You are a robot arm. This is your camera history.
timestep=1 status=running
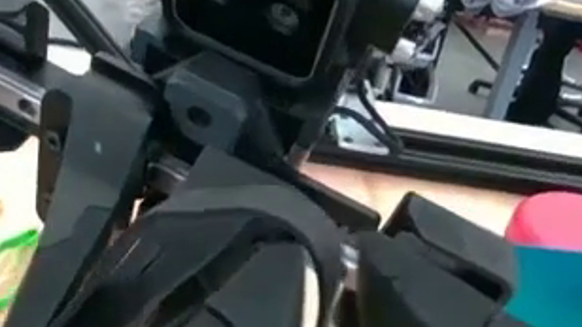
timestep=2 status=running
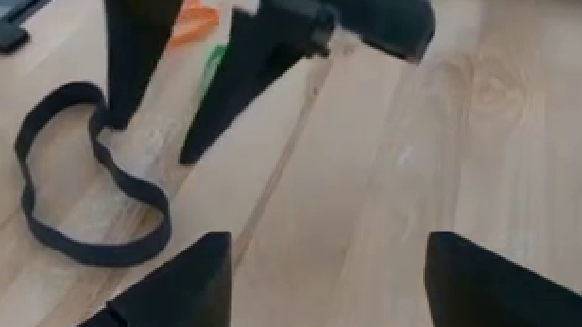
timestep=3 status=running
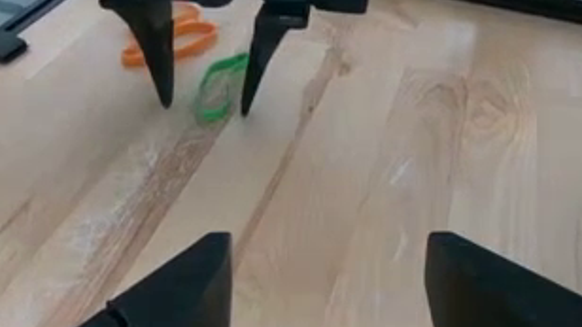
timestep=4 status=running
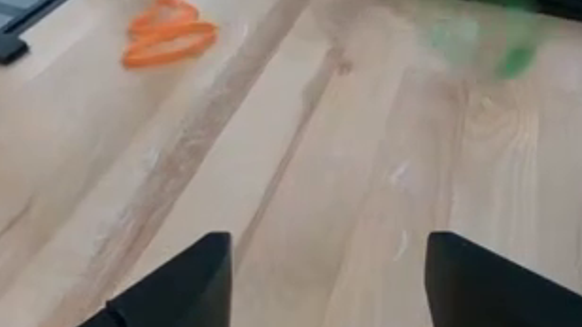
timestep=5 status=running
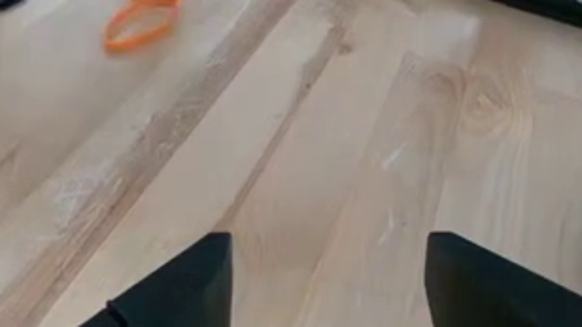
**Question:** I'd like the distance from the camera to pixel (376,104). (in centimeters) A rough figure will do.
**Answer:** 39 cm

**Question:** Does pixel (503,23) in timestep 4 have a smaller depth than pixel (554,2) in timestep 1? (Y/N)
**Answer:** Y

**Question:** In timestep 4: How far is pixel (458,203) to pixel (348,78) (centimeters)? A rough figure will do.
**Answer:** 13 cm

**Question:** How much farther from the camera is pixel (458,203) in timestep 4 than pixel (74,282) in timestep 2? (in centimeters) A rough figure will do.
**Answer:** 7 cm

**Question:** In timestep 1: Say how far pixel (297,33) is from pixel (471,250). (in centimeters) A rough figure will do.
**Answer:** 7 cm

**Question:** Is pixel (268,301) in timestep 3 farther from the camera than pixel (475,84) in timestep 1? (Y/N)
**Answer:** N

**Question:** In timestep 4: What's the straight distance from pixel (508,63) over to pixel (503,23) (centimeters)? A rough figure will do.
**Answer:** 6 cm

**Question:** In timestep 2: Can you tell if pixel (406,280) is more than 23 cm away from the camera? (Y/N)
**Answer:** Y

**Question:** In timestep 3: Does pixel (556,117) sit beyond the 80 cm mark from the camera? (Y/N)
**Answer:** N

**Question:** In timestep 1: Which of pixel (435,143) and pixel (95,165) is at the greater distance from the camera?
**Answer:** pixel (435,143)

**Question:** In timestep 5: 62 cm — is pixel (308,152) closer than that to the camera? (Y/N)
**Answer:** Y

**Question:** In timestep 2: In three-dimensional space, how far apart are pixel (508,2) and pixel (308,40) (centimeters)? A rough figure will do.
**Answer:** 33 cm

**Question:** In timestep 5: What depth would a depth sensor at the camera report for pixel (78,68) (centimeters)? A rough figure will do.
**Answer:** 37 cm

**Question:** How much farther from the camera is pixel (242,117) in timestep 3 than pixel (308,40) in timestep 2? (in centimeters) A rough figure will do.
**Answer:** 16 cm

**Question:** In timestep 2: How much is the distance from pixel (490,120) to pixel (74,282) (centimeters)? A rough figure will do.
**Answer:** 26 cm

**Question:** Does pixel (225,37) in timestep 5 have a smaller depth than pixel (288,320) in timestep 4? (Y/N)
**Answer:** N

